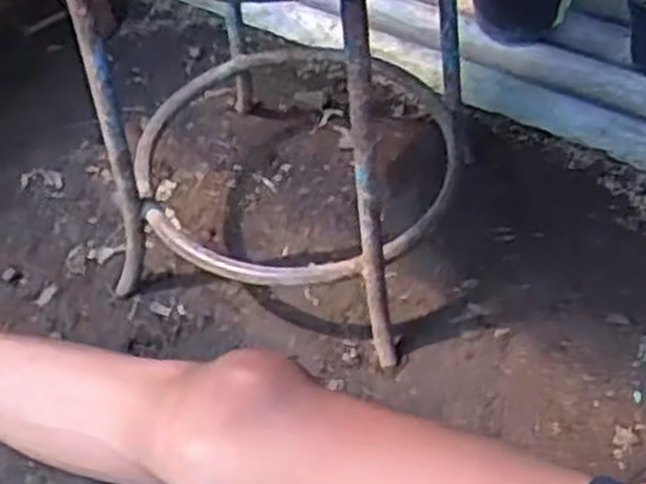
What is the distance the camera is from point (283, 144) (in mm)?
977

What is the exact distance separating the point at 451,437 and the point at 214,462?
0.496 feet

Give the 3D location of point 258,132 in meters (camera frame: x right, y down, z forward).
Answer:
(-0.069, -0.120, 0.997)

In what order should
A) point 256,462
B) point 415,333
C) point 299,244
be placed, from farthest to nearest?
point 299,244
point 415,333
point 256,462

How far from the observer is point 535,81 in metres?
0.994

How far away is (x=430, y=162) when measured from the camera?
930 millimetres

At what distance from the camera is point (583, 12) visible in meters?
1.076

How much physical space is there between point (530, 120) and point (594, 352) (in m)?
0.291

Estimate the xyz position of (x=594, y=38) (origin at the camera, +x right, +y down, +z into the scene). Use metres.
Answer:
(0.321, -0.241, 1.044)

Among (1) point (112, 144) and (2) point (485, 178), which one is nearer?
(1) point (112, 144)

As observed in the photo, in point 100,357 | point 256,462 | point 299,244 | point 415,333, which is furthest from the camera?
point 299,244

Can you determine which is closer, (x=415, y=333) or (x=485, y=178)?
(x=415, y=333)

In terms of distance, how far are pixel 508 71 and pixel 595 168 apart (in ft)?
0.511

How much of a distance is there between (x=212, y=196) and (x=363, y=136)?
1.119 ft

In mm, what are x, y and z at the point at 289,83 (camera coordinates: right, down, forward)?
(-38, -184, 1055)

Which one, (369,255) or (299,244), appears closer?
(369,255)

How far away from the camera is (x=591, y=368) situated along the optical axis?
783 mm

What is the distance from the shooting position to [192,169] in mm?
978

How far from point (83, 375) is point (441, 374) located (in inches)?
11.93

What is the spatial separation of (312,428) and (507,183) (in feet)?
1.497

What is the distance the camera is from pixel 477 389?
30.73 inches

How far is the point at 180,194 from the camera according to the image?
95.3cm

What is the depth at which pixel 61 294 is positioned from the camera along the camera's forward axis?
0.872 metres
